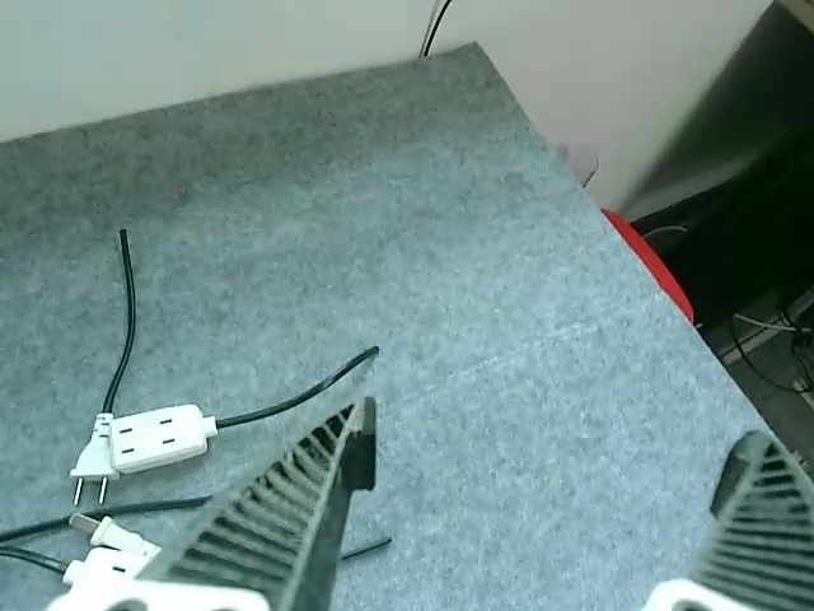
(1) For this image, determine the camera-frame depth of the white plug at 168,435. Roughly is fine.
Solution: 13 in.
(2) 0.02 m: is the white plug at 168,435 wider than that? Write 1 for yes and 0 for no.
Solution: 1
